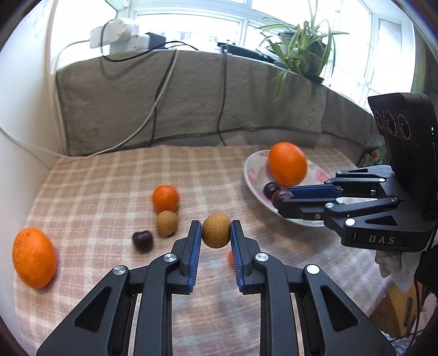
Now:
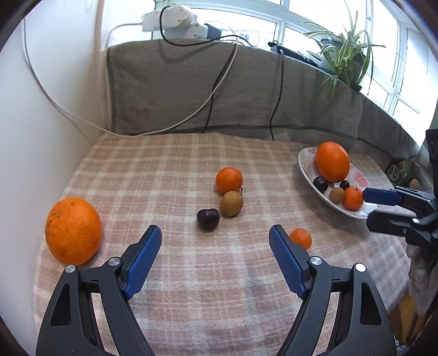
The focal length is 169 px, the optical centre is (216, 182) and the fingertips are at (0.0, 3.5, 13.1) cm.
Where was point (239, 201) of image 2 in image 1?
[172, 220]
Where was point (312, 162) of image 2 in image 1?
[264, 167]
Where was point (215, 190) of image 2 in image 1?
[154, 210]
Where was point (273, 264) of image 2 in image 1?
[211, 285]
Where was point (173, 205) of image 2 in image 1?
[113, 228]
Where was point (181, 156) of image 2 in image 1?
[125, 175]
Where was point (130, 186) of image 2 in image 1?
[78, 211]
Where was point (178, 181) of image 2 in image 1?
[120, 203]
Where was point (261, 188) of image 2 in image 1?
[202, 203]
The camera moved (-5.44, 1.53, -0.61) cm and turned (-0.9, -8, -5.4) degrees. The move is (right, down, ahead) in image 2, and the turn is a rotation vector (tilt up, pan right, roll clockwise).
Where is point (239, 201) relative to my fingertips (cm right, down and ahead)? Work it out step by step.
In image 1: (172, 220)
Lens distortion: small
With the camera's turn undone = (172, 220) rotated by (0.9, 8, 5.4) degrees = (193, 213)
Shift in x = 193 - 239 = -46 px
Pixels from centre = 193 - 216 = -23 px
Depth = (focal length · move right - pixels from centre · move ahead) / shift = (169 · (-5.44) - (-23) · (-0.61)) / (-46) = (-919.36 - 14.03) / (-46) = -933.39 / (-46) = 20.3 cm
Right of the camera = (x - centre x) · depth / focal length = (239 - 216) · 20.3 / 169 = 2.8 cm
Down from the camera = (y - centre y) · depth / focal length = (201 - 182) · 20.3 / 169 = 2.3 cm
Offset = (right, down, depth) - fingertips = (2.8, 2.3, 20.3) - (0.0, 3.5, 13.1) = (2.8, -1.2, 7.2) cm
Would closing now pinch that exact spot? no
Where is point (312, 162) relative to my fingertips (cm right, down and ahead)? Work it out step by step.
In image 1: (264, 167)
Lens distortion: too large to triangulate
Depth by eye ≈ 27.9 cm
Right of the camera ≈ 18.1 cm
Down from the camera ≈ -3.7 cm
Offset = (right, down, depth) - fingertips = (18.1, -3.7, 27.9) - (0.0, 3.5, 13.1) = (18.1, -7.2, 14.8) cm
Would closing now pinch that exact spot? no
